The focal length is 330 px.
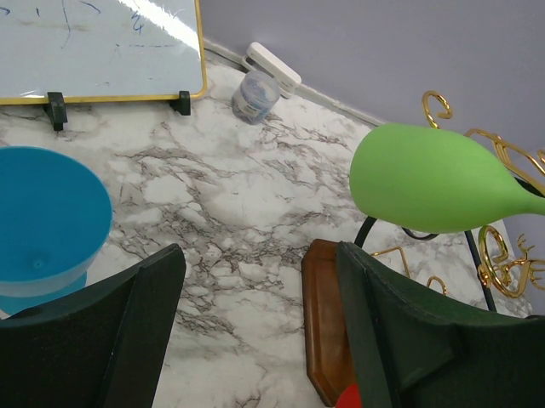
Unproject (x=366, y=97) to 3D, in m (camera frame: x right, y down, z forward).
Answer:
(0.184, -0.226, 0.674)

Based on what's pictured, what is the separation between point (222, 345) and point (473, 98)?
675 millimetres

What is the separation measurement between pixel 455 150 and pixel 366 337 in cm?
16.1

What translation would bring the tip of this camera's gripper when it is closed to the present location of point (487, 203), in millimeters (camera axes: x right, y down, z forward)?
(138, -22, 55)

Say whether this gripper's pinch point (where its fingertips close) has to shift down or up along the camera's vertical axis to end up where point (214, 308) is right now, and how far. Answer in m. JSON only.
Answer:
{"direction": "down", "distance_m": 0.097}

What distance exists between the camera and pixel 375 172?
9.88 inches

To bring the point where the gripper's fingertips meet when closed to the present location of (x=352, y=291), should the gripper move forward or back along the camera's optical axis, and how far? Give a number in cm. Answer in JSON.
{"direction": "back", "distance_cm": 2.8}

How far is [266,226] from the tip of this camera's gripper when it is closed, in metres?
0.31

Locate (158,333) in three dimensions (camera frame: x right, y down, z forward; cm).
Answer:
(-4.0, 4.3, 11.4)

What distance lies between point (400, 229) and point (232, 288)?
0.36 meters

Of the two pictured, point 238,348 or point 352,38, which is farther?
point 352,38

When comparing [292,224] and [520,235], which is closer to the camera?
[292,224]

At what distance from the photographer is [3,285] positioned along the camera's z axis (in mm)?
168

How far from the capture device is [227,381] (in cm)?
36.0

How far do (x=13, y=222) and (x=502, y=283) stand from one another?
413mm

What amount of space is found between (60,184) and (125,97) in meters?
0.21

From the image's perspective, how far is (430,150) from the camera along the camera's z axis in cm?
22.2

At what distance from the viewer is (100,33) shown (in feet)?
1.20

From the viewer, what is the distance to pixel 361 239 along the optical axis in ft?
1.53

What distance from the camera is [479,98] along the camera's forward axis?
2.226ft

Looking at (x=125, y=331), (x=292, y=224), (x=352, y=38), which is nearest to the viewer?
(x=125, y=331)

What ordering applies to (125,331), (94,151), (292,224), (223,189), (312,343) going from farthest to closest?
1. (292,224)
2. (223,189)
3. (312,343)
4. (94,151)
5. (125,331)

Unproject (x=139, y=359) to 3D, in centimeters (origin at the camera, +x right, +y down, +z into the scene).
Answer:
(-4.0, 4.5, 9.8)

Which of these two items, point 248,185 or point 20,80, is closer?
point 20,80

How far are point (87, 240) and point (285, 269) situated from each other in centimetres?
26.7

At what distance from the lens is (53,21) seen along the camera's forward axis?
336mm

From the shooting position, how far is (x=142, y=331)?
10.1 centimetres
